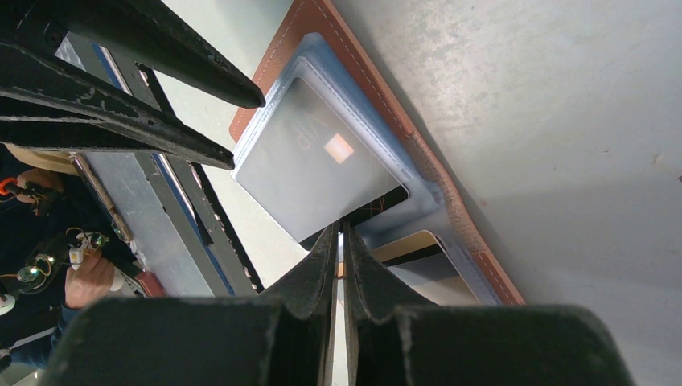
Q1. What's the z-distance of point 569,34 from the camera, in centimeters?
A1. approx. 7.3 centimeters

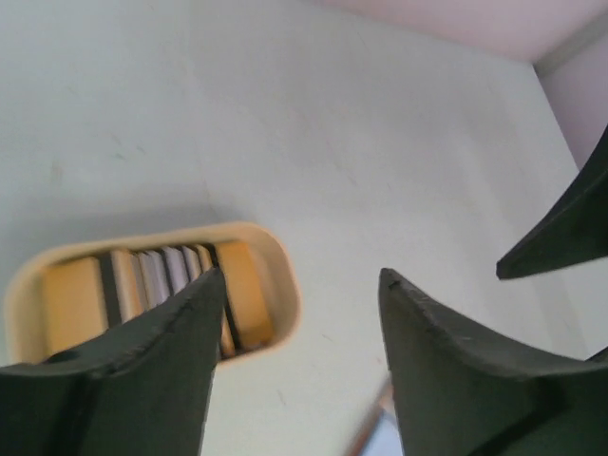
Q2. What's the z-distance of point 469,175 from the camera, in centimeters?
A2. approx. 55.0 centimeters

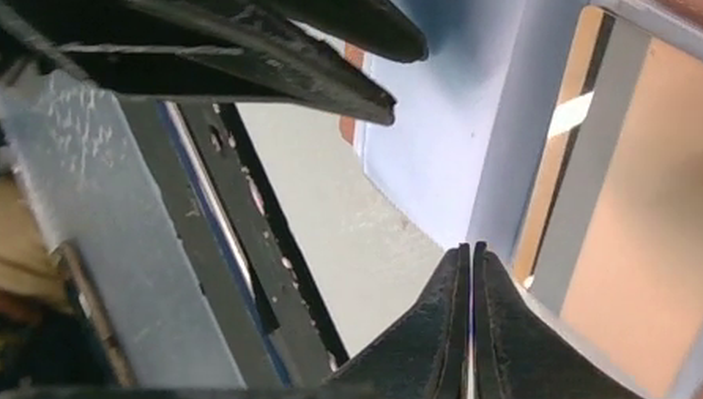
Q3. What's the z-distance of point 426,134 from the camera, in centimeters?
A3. approx. 19.9 centimeters

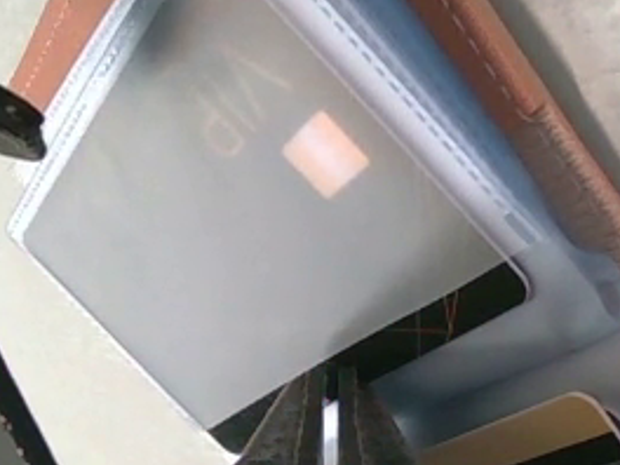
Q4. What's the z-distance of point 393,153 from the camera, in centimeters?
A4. approx. 11.4 centimeters

